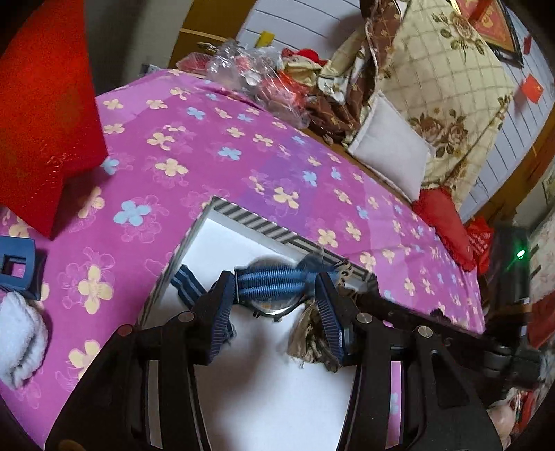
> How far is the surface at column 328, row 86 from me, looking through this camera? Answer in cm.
68 centimetres
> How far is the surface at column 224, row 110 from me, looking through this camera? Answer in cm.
44 centimetres
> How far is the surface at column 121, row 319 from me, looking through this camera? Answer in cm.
13 centimetres
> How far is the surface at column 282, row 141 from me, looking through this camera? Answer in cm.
46 centimetres
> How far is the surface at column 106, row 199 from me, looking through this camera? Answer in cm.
18 centimetres
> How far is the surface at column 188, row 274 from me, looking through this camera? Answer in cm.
18 centimetres
